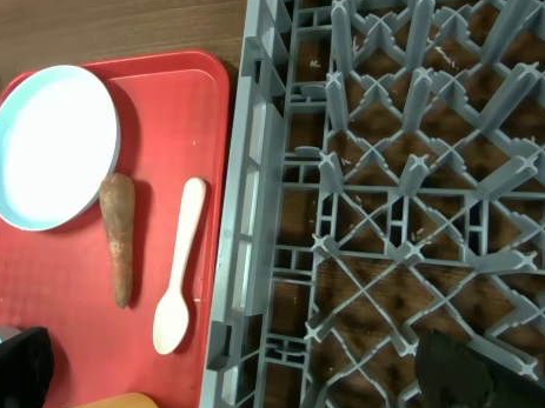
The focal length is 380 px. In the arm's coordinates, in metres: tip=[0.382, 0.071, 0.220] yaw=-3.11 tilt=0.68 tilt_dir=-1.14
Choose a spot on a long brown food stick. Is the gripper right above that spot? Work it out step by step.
Long brown food stick: pixel (115, 189)
Where the gripper would land: (318, 303)
Gap right in the picture ≈ -0.180 m
Gap up in the picture ≈ 0.100 m
Picture right, in the arm's axes = (cos(yaw), sin(yaw)) = (cos(-3.11), sin(-3.11)) = (-1.000, -0.032)
Picture up, in the arm's axes = (-sin(yaw), cos(yaw)) = (0.032, -1.000)
Move = gap right × picture right + gap up × picture up = -0.180 × (-1.000, -0.032) + 0.100 × (0.032, -1.000) = (0.183, -0.094) m
New position = tip + move = (0.382, 0.071) + (0.183, -0.094) = (0.565, -0.023) m
Length of the move = √(0.183² + (-0.094)²) = 0.206 m
Lined up (within 0.02 m)? 0.206 ≥ 0.02, so no
